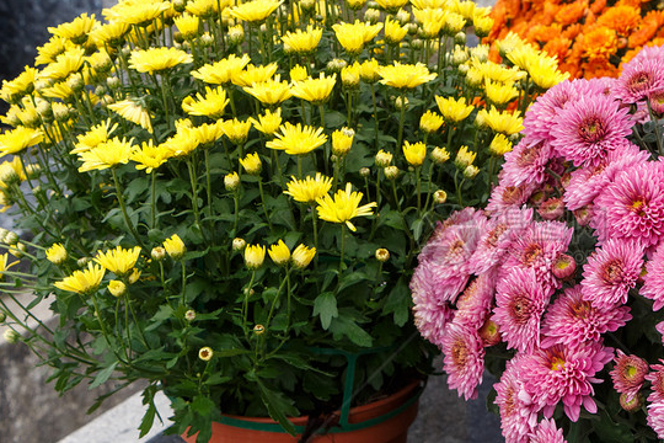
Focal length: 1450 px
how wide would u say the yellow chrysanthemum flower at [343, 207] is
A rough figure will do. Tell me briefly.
About 44 millimetres.
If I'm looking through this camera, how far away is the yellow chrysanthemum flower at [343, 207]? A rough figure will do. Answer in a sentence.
I'd estimate 1099 millimetres.
